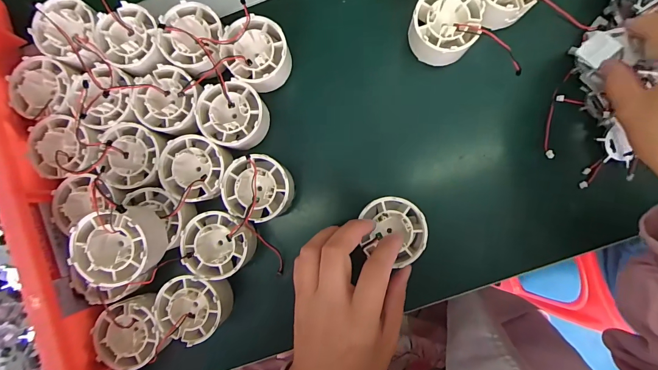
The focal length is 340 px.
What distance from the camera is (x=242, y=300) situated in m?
0.305

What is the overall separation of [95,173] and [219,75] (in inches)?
4.84

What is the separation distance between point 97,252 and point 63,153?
0.098 metres

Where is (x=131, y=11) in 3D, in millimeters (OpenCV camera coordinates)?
(-161, -142, 281)

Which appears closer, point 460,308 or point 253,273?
point 253,273

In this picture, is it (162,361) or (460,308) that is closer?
(162,361)

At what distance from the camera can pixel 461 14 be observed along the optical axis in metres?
0.270

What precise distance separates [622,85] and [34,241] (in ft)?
1.343

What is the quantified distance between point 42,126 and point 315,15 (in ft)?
0.799

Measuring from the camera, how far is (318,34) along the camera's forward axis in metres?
0.306

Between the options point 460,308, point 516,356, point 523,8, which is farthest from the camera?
point 460,308

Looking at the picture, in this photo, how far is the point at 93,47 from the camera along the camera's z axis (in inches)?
11.04

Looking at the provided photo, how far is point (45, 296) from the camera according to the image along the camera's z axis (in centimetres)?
23.8

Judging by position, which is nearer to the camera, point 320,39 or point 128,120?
point 128,120

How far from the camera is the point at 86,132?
274mm

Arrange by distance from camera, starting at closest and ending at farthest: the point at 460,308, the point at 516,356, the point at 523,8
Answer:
1. the point at 523,8
2. the point at 516,356
3. the point at 460,308

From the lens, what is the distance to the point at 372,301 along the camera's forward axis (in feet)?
0.703

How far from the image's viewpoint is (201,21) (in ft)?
0.898

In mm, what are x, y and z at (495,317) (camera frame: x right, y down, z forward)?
(178, 142, 368)

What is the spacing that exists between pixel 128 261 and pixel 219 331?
0.111 m

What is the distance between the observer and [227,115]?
0.923 feet

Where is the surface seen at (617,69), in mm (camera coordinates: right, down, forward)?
(192, -77, 229)

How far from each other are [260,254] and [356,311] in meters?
0.123
